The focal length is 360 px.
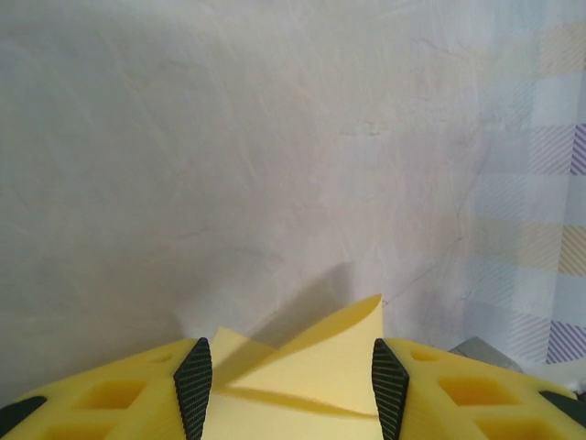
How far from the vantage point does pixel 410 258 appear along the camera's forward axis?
0.613 ft

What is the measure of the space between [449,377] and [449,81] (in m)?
0.18

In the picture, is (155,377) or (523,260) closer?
(155,377)

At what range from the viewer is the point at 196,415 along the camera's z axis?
0.08 m

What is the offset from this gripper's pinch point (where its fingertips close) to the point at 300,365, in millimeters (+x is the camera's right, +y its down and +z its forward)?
(4, 13, 26)

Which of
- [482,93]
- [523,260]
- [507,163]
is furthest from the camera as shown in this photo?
[523,260]

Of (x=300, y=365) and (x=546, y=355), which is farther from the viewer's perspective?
(x=546, y=355)

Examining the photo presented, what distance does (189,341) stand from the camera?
86mm

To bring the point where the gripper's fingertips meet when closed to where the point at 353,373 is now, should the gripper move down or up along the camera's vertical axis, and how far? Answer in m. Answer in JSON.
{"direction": "down", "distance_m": 0.024}

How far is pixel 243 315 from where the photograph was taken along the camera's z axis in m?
0.11

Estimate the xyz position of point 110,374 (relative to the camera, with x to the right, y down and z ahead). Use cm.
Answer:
(-3.5, 3.0, 7.1)

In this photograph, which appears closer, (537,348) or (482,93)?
(482,93)

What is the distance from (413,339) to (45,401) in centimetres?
18.2

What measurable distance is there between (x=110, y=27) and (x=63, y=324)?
0.06 meters

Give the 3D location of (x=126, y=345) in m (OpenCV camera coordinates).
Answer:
(-0.038, 0.029, 0.084)

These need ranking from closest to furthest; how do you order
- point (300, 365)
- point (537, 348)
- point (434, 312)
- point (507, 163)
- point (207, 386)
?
point (207, 386) < point (300, 365) < point (434, 312) < point (507, 163) < point (537, 348)

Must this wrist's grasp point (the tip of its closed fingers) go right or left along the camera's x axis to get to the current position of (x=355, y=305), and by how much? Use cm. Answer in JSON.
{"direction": "right", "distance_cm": 2.6}

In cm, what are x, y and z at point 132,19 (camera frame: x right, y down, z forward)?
(-3.4, -4.4, 7.7)

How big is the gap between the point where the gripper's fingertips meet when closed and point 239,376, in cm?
2.5

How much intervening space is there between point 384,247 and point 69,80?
0.14 metres

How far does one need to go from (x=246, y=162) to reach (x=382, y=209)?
0.08 metres

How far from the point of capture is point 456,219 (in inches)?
9.00

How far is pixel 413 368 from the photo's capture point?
0.07m

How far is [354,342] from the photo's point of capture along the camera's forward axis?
134 millimetres

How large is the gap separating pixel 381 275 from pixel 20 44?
0.486 ft

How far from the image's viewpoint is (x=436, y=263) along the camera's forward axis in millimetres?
212

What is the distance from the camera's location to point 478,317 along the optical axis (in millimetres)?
287
